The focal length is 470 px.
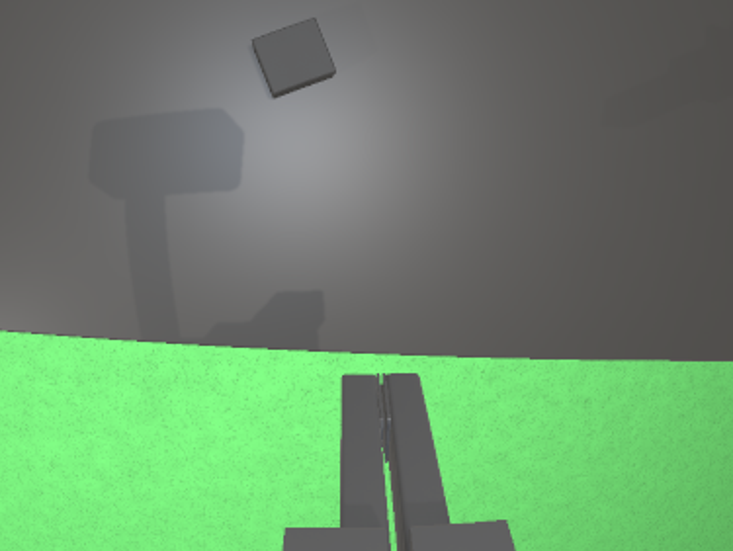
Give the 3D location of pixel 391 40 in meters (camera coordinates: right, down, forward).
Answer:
(0.016, -0.141, 0.257)

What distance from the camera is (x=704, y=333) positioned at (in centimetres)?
36.9

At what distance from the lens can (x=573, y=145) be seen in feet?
0.968

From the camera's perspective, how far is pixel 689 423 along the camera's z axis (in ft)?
5.508

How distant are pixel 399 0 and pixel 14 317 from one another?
317mm

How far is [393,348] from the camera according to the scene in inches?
12.10

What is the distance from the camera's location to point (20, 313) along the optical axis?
250mm

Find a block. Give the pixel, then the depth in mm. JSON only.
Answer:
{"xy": [294, 57], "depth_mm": 228}

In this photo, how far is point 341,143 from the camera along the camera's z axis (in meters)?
0.267

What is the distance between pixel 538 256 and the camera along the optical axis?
31.1 cm

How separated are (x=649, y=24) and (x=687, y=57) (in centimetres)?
4.7

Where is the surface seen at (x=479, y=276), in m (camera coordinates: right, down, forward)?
(0.075, 0.000, 0.306)

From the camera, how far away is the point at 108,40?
223 mm
